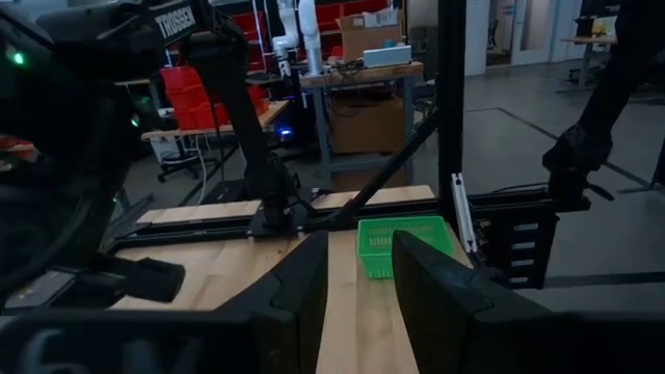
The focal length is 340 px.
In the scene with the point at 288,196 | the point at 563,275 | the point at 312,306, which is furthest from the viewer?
the point at 563,275

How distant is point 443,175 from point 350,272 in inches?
10.61

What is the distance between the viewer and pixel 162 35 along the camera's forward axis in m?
0.33

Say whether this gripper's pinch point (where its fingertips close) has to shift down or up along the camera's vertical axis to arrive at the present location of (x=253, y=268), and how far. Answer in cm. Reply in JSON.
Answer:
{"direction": "down", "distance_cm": 12.9}

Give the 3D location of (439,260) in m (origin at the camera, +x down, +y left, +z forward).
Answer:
(0.017, -0.026, 0.083)

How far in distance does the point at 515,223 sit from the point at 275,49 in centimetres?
199.9

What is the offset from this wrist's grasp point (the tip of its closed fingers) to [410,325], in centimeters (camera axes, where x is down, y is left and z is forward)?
(1.7, -1.0, -2.0)

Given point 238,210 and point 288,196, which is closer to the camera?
point 288,196

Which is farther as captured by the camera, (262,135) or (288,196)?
(288,196)

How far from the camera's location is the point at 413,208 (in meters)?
0.74

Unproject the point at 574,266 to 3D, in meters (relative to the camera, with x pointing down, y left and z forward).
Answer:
(0.401, -1.262, 1.757)

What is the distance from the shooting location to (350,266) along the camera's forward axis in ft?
2.00

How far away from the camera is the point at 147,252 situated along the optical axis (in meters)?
0.72

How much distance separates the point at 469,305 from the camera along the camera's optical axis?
0.202 feet

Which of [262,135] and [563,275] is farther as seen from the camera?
[563,275]

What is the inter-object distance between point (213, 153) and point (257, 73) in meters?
1.12

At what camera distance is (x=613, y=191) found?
7.925ft

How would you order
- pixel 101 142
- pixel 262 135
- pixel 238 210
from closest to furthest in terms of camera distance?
pixel 101 142 < pixel 262 135 < pixel 238 210

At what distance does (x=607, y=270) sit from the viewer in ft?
5.58

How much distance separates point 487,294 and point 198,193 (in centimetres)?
339.0

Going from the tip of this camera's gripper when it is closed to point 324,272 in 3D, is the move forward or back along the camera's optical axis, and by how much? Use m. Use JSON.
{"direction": "back", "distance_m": 0.020}

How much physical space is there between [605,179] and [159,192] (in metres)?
3.95

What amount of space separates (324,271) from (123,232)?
869mm

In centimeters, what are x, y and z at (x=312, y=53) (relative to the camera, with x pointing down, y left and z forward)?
(-85.7, 14.0, 210.2)

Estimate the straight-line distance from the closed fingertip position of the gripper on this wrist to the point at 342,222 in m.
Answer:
0.62

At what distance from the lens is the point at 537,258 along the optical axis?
72.4 cm

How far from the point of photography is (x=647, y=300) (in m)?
1.50
